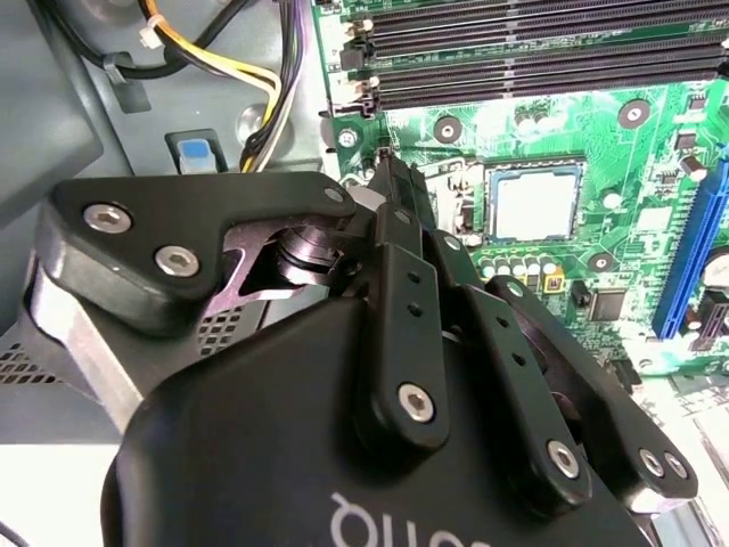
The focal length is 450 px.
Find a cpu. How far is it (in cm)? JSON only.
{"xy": [535, 204], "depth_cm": 20.5}
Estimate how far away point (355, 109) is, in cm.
18.2
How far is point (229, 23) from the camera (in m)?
0.186
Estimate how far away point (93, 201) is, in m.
0.075
